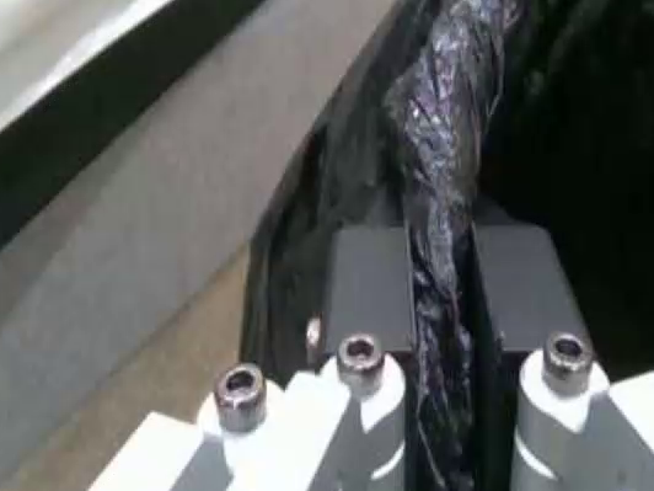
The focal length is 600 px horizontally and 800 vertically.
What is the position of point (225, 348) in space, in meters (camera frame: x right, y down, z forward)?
(-0.089, 0.069, 0.558)

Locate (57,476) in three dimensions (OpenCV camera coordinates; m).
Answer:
(-0.210, 0.136, 0.500)

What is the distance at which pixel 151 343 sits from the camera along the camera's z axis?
565 millimetres

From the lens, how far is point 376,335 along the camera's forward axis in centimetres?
9.7

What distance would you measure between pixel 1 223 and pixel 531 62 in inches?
13.11

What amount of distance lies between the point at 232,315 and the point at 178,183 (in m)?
0.112

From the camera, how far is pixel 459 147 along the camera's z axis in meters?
0.119

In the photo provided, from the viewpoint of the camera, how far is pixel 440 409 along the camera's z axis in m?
0.105

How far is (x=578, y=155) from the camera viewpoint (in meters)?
0.187

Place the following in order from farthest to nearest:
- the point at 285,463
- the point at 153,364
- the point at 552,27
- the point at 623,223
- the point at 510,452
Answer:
the point at 153,364, the point at 623,223, the point at 552,27, the point at 510,452, the point at 285,463

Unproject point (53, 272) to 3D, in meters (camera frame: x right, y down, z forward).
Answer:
(-0.195, 0.014, 0.453)

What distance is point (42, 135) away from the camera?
36.6 centimetres

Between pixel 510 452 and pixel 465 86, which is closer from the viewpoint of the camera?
pixel 510 452

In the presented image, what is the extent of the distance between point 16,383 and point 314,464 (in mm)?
457

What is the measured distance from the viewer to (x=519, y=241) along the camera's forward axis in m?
0.114

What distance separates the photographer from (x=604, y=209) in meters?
0.201

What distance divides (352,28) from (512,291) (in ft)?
1.860

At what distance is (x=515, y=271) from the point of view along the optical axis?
0.352 feet

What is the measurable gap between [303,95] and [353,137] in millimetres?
471

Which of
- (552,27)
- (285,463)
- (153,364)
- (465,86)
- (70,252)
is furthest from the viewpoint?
(153,364)

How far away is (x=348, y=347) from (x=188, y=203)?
0.460 metres

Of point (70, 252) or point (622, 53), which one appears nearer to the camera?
point (622, 53)

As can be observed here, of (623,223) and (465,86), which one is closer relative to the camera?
(465,86)
